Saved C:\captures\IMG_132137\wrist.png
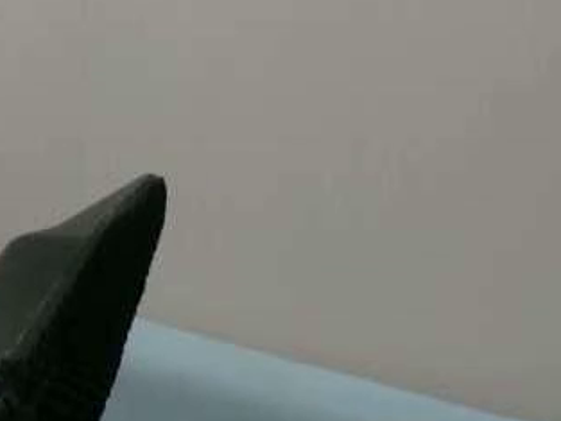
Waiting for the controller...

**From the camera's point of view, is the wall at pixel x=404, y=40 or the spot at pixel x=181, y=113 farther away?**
The spot at pixel x=181, y=113.

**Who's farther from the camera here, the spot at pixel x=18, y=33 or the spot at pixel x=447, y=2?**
Probably the spot at pixel x=18, y=33.

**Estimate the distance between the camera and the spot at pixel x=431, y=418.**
Approximately 754 mm.

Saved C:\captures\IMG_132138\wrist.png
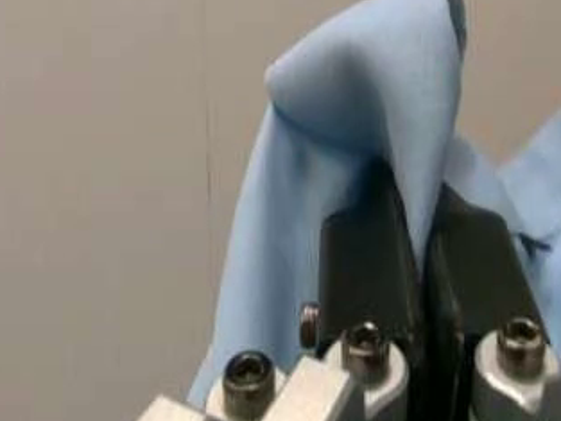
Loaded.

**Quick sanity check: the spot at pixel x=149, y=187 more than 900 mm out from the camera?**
No.

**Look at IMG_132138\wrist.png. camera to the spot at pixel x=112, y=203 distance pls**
It's about 670 mm away.

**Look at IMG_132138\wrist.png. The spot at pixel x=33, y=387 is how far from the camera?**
The spot at pixel x=33, y=387 sits about 637 mm away.

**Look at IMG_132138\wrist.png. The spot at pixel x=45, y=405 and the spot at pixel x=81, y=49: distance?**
Estimated: 292 mm.

